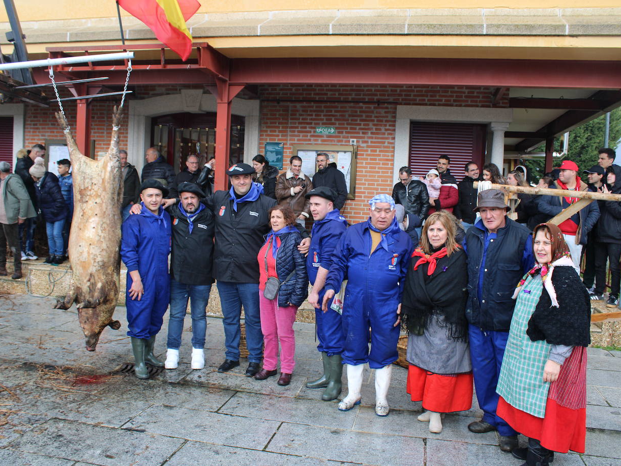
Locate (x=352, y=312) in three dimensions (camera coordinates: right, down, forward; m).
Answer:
(0.34, 0.64, 4.14)

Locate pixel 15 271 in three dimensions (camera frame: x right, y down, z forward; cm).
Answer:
(-465, 61, 810)

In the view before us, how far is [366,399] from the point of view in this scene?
4.49 metres

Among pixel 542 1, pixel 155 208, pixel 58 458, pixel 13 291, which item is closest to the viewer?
pixel 58 458

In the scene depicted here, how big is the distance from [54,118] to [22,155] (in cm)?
160

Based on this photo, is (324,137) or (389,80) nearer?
(389,80)

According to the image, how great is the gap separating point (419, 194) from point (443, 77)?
165cm

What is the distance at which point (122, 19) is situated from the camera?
26.7 ft

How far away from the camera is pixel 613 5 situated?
6607 mm

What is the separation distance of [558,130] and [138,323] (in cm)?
1093

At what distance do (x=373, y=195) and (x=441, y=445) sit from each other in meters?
5.78

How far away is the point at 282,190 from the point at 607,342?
4705mm

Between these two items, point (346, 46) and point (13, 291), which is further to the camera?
point (13, 291)

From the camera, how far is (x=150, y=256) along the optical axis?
15.8ft

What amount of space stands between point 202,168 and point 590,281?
653 cm

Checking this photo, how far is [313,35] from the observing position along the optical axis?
22.4 feet

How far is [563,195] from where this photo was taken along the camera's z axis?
14.6ft

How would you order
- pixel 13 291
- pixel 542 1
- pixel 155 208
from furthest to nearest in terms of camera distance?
pixel 13 291 → pixel 542 1 → pixel 155 208

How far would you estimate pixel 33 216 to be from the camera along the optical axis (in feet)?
26.9

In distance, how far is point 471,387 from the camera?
13.0 feet

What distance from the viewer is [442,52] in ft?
22.3

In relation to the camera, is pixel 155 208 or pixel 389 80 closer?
pixel 155 208

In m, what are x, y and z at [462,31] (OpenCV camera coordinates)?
(1.88, -2.48, 6.39)
